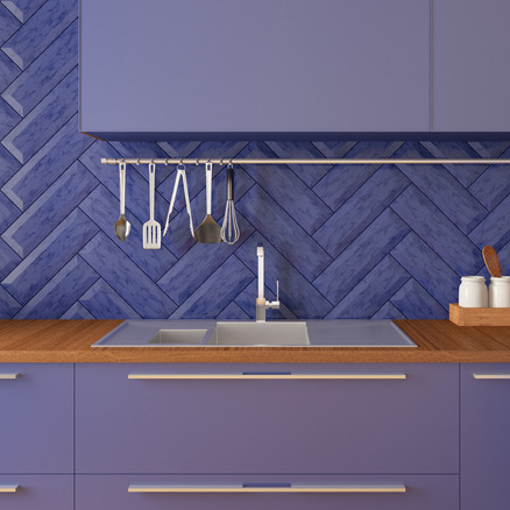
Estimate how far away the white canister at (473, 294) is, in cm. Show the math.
Edge pixels: (473, 275), (473, 307)
Actual size ≈ 12.1 cm
Size in pixels = 307 - 275 = 32 px
Focal length ≈ 550 px
Distance = focal length * actual size / size in pixels = 550 * 12.1 / 32 = 208.0 cm
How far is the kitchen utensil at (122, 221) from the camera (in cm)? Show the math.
Edge pixels: (122, 161), (122, 241)
Actual size ≈ 32.2 cm
Size in pixels = 241 - 161 = 80 px
Distance = focal length * actual size / size in pixels = 550 * 32.2 / 80 = 221.4 cm
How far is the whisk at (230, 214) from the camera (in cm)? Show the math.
Edge pixels: (227, 165), (235, 242)
Actual size ≈ 31.7 cm
Size in pixels = sqrt((235 - 227)^2 + (242 - 165)^2) = 77 px
Distance = focal length * actual size / size in pixels = 550 * 31.7 / 77 = 226.4 cm
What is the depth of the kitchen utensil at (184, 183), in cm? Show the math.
Edge pixels: (183, 164), (162, 237)
Actual size ≈ 30.5 cm
Size in pixels = sqrt((183 - 162)^2 + (237 - 164)^2) = 76 px
Distance = focal length * actual size / size in pixels = 550 * 30.5 / 76 = 220.7 cm
